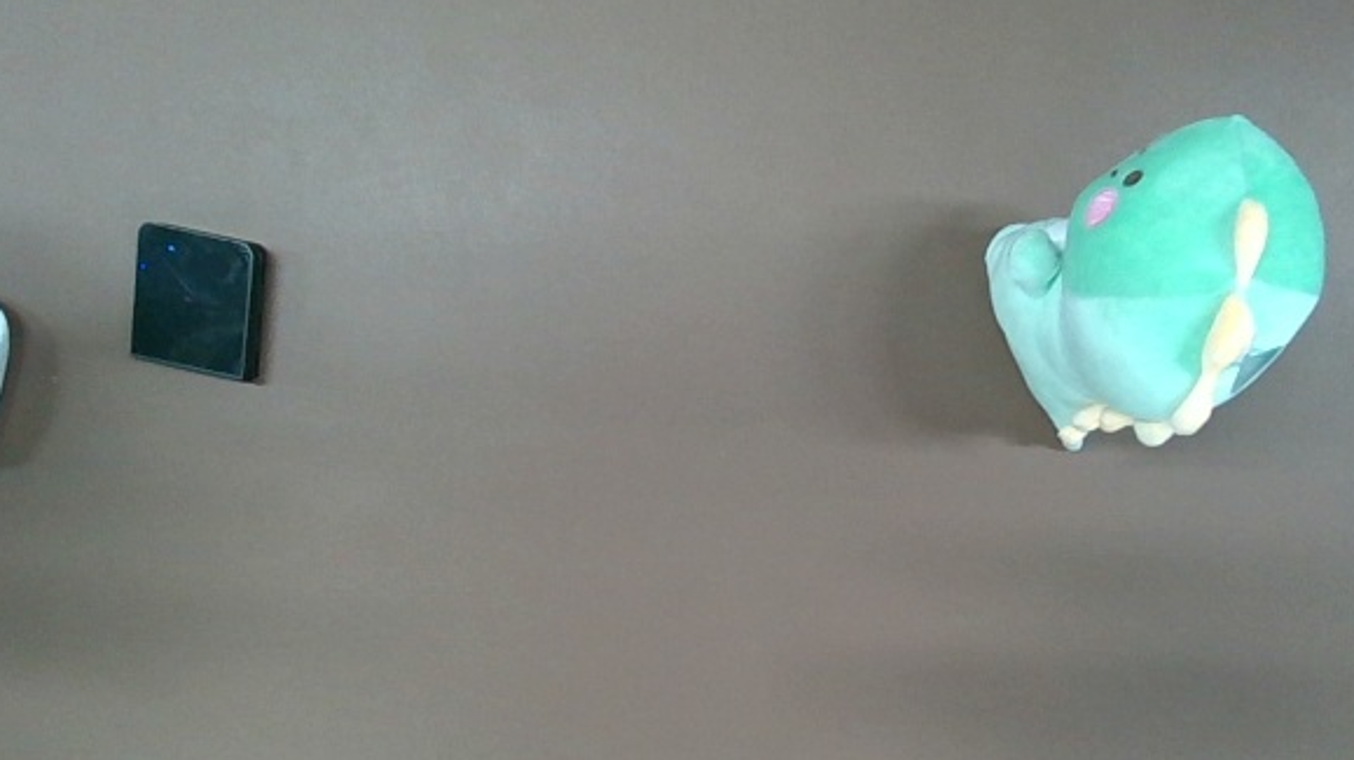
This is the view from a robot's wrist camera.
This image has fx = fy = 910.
### Can you estimate how wide the black phone actually is? Measure in centimetres.
7.8 cm

### distance from camera to the black phone? Measure in centimetres.
54.5 cm

